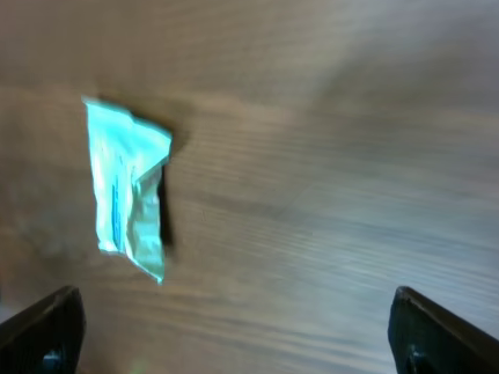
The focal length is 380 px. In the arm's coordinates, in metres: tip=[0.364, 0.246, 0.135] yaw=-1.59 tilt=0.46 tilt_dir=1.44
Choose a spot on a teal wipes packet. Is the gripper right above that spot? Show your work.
Teal wipes packet: at (129, 141)
Spot straight below the gripper: (347, 147)
Gap right in the picture ≈ -0.139 m
Gap up in the picture ≈ -0.010 m
Picture right, in the arm's axes = (cos(yaw), sin(yaw)) = (cos(-1.59), sin(-1.59)) = (-0.019, -1.000)
Picture up, in the arm's axes = (-sin(yaw), cos(yaw)) = (1.000, -0.019)
Move = gap right × picture right + gap up × picture up = -0.139 × (-0.019, -1.000) + (-0.010) × (1.000, -0.019) = (-0.007, 0.139) m
Goal = tip + move = (0.364, 0.246) + (-0.007, 0.139) = (0.357, 0.385) m
Distance to move = √((-0.007)² + 0.139²) = 0.139 m
Lined up (within 0.02 m)? 0.139 ≥ 0.02, so no
